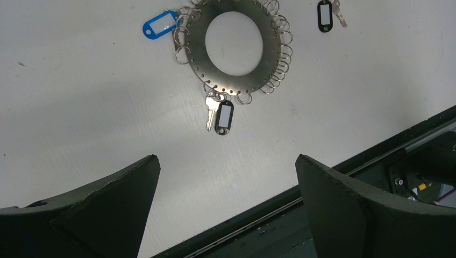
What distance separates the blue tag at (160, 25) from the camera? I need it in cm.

Roughly 28.8 cm

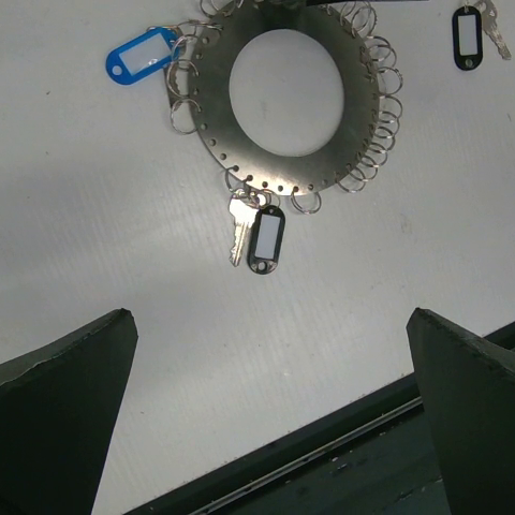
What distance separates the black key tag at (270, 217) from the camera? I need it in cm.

Roughly 32.5 cm

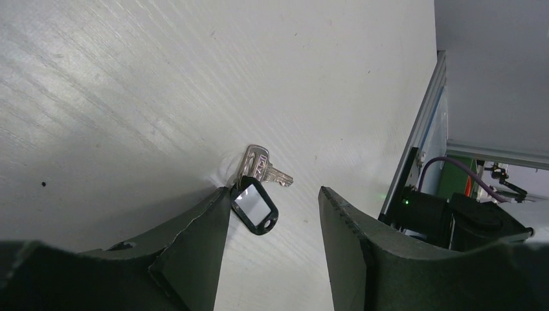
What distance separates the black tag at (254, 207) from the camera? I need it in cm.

Roughly 16.8 cm

